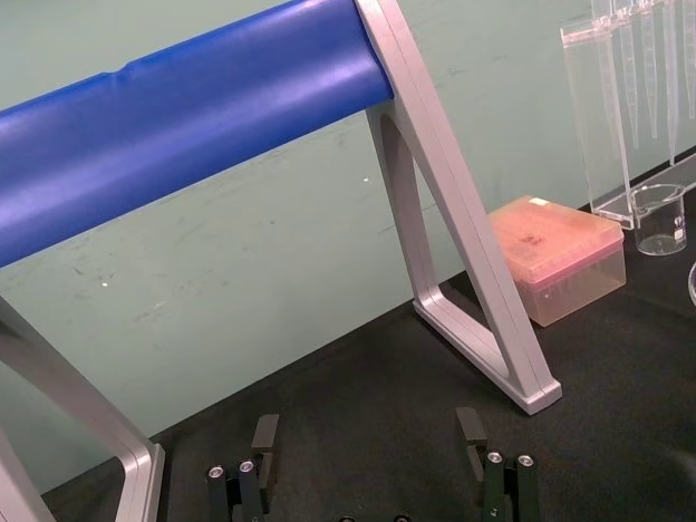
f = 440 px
Question: which of the spot at x=134, y=177 and the spot at x=610, y=95 does the camera see from farther away
Answer: It would be the spot at x=610, y=95.

Question: is the spot at x=586, y=409 behind the spot at x=360, y=276 depth-wise
Answer: no

Question: How far is the spot at x=610, y=95 located from the spot at x=193, y=98?
Answer: Looks like 0.275 m.

Question: How do the spot at x=515, y=441 and the spot at x=193, y=98 compare, which is closer to the camera?
Answer: The spot at x=193, y=98 is closest.

Question: Find the depth of the spot at x=590, y=435.
Answer: Approximately 0.239 m.

